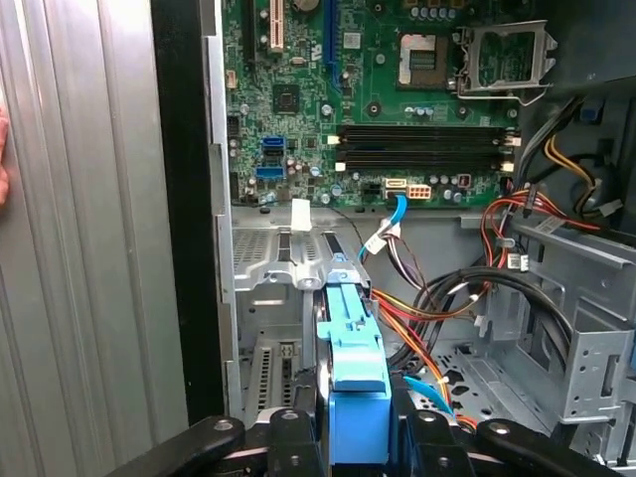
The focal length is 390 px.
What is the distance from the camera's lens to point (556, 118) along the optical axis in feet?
1.052

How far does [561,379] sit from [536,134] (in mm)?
199

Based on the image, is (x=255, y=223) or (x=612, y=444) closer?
(x=612, y=444)

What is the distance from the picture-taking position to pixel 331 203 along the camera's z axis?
33.6cm

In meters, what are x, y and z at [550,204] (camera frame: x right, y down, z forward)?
(0.187, -0.032, 0.314)

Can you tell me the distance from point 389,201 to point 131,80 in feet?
0.768

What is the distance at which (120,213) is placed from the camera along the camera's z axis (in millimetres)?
342

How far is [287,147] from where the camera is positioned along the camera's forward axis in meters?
0.322

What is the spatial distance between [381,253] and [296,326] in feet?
0.350

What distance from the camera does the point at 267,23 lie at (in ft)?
0.963

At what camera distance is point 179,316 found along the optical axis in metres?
0.186

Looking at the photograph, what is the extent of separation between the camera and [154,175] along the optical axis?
1.104 feet

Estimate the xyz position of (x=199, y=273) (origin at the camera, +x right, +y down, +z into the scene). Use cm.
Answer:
(-5.5, 1.4, 18.2)

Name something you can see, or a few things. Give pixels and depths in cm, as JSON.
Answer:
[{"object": "blue strip", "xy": [353, 368], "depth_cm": 13.5}]

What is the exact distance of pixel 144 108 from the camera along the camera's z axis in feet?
1.058

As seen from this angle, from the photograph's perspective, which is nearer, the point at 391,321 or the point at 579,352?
the point at 579,352

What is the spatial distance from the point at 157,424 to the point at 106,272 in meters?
0.165
